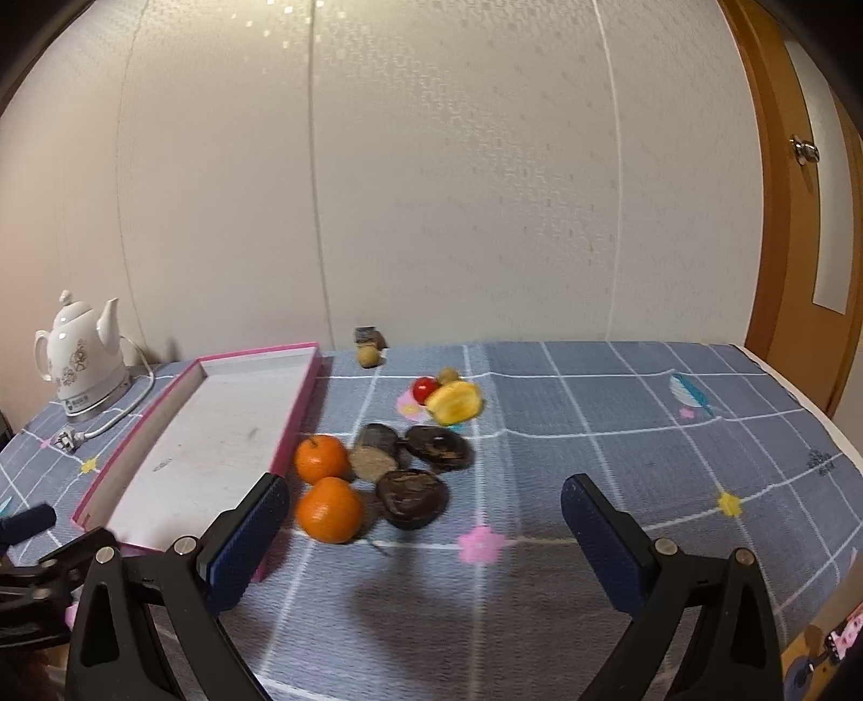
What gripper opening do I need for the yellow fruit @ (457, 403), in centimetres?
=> 4.9 cm
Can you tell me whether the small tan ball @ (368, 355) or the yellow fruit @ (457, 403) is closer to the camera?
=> The yellow fruit is closest.
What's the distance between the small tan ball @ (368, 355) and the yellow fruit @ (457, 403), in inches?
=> About 5.7 in apart.
